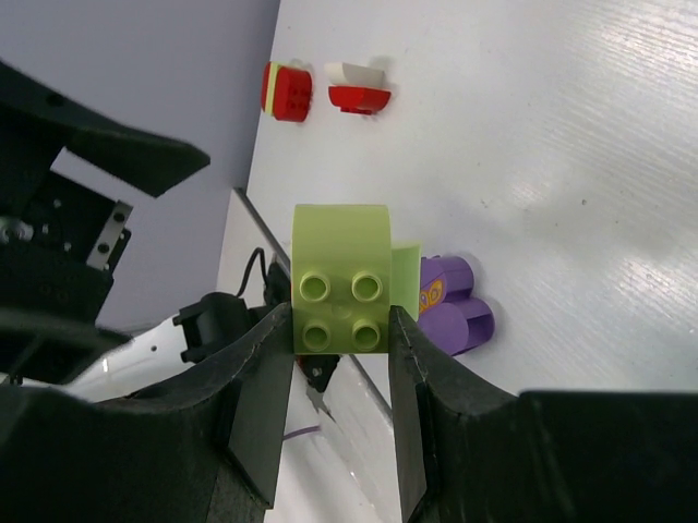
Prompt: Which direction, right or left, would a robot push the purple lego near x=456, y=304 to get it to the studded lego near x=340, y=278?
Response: left

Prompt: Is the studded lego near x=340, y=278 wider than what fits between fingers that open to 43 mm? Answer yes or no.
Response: no

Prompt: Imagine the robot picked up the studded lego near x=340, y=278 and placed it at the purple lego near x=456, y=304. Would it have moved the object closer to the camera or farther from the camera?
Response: farther

